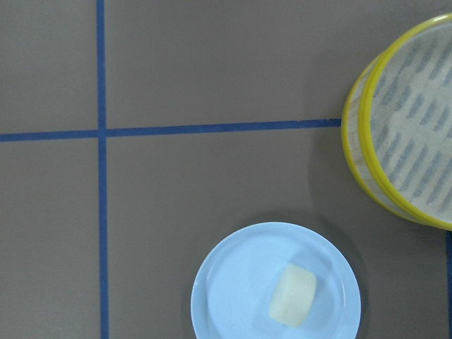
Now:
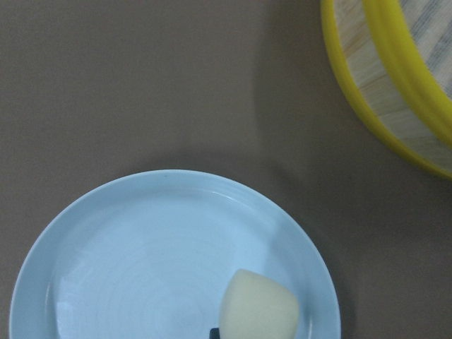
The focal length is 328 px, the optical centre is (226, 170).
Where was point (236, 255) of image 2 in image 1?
[303, 264]
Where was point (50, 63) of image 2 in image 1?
[203, 167]
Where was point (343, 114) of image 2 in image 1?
[355, 189]
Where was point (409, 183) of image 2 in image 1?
[392, 224]
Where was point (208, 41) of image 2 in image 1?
[284, 154]
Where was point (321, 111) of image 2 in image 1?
[344, 187]
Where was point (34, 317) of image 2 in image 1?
[200, 299]
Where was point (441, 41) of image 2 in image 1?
[401, 157]
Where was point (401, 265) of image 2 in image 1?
[391, 268]
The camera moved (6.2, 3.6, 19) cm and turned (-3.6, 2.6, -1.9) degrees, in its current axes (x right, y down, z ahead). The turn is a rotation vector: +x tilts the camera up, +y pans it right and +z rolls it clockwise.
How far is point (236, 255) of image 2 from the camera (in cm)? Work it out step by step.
Same point in image 1: (303, 264)
Lens distortion: small
With the camera's turn undone = (303, 264) rotated by (3.6, -2.6, 1.9) degrees = (284, 243)
Parallax in x = 284 - 236 = 48 px
Pixels from centre = 284 - 226 = 58 px
Depth = (focal length * move right - pixels from centre * move ahead) / parallax = (328 * 6.2 - 58 * 19) / 48 = (2033.6 - 1102) / 48 = 931.6 / 48 = 19.4 cm
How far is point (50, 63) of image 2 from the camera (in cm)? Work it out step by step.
Same point in image 1: (203, 167)
Lens distortion: small
With the camera's turn undone = (203, 167) rotated by (3.6, -2.6, 1.9) degrees = (188, 145)
Parallax in x = 188 - 50 = 138 px
Pixels from centre = 188 - 226 = -38 px
Depth = (focal length * move right - pixels from centre * move ahead) / parallax = (328 * 6.2 - (-38) * 19) / 138 = (2033.6 - (-722)) / 138 = 2755.6 / 138 = 20.0 cm
